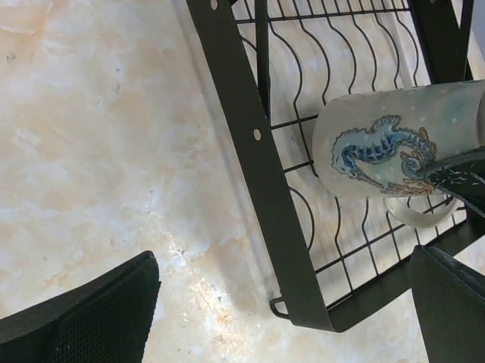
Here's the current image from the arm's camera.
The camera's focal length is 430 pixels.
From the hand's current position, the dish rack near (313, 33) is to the right.
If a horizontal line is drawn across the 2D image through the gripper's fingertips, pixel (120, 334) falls below it.
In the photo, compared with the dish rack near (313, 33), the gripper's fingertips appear lower.
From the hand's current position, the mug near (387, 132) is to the right.
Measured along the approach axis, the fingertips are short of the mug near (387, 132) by 157 millimeters.
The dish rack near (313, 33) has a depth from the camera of 428 millimeters.
